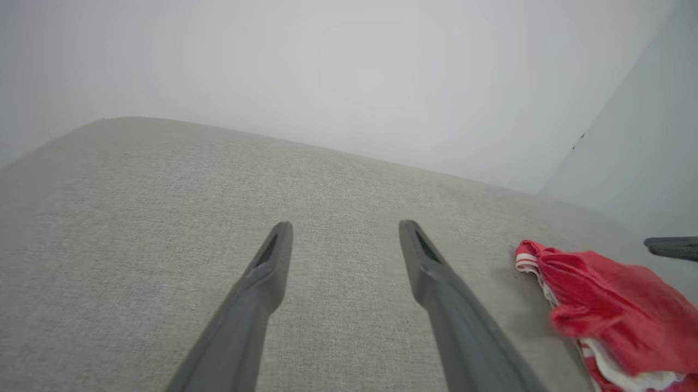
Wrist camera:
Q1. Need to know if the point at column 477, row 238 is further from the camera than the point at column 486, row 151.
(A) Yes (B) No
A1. B

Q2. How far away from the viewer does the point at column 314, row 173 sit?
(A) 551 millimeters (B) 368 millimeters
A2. B

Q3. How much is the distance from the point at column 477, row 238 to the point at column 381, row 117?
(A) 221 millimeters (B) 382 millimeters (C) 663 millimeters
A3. B

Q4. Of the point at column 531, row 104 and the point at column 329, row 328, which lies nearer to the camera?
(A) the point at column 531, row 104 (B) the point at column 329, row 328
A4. B

